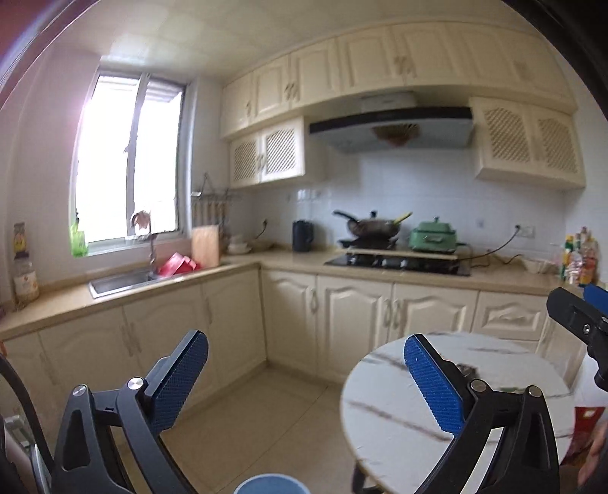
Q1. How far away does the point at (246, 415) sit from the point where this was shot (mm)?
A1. 1137 millimetres

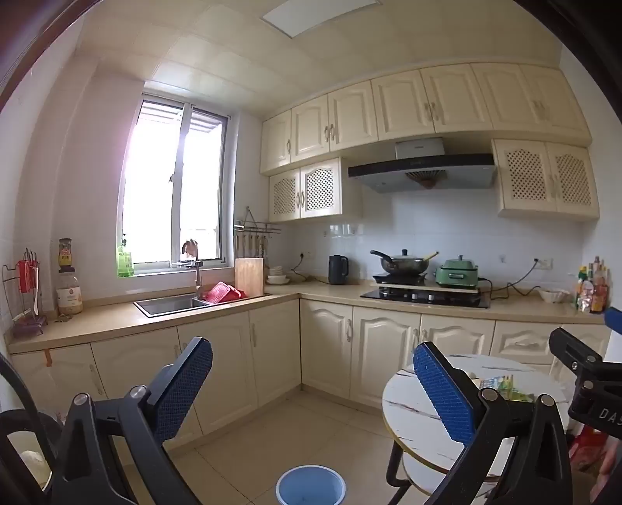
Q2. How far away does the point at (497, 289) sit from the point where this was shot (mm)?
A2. 1386 millimetres

